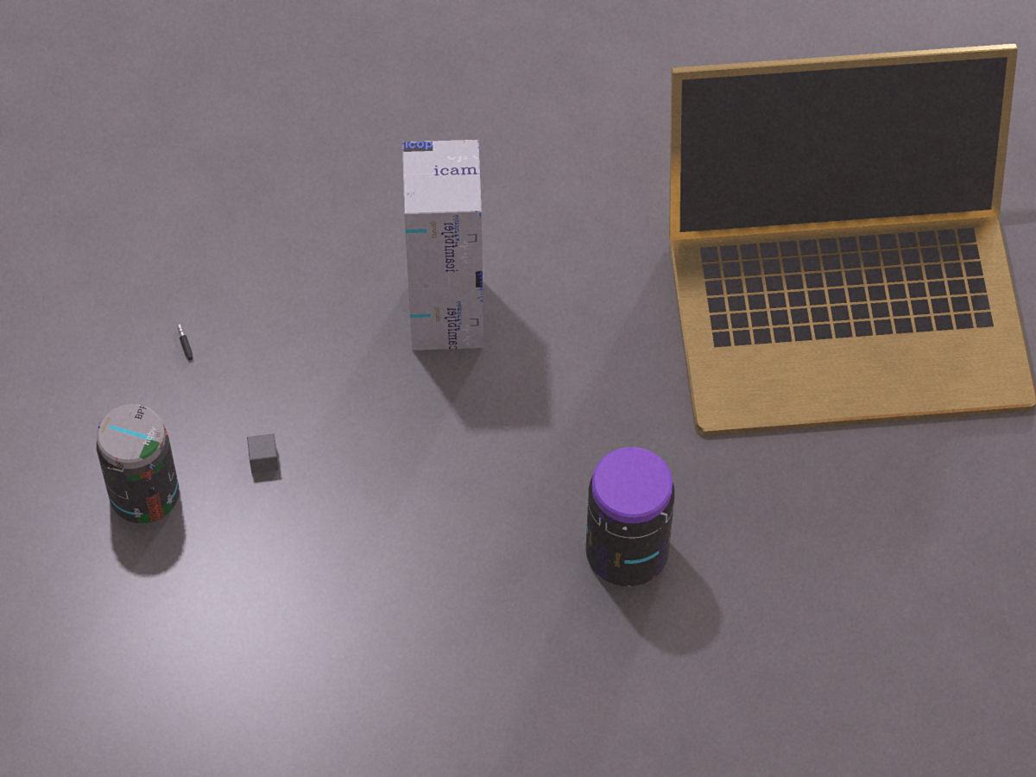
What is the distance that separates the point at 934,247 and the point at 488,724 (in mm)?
645

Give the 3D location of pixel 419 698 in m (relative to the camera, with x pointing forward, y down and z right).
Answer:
(2.470, 0.270, -0.086)

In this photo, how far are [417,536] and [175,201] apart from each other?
436 mm

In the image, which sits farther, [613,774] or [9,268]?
[9,268]

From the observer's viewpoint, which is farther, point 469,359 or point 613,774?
point 469,359

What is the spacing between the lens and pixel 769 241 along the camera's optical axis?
8.859 feet

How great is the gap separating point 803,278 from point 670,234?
13.3 cm

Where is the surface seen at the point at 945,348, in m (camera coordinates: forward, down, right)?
(2.640, -0.037, 0.398)

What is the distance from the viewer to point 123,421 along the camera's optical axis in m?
2.479

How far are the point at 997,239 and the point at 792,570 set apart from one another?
40.6 cm

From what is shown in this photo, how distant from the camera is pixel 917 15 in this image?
2854mm

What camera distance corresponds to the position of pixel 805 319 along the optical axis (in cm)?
265.5

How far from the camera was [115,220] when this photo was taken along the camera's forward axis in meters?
2.726

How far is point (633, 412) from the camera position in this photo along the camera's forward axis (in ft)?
8.588

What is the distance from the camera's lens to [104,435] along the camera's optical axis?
2.471 metres

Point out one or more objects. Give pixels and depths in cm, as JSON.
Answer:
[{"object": "box", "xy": [444, 243], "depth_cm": 249.9}]

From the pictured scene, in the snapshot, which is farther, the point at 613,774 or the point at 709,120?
the point at 709,120

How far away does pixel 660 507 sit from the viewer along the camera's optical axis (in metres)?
2.419
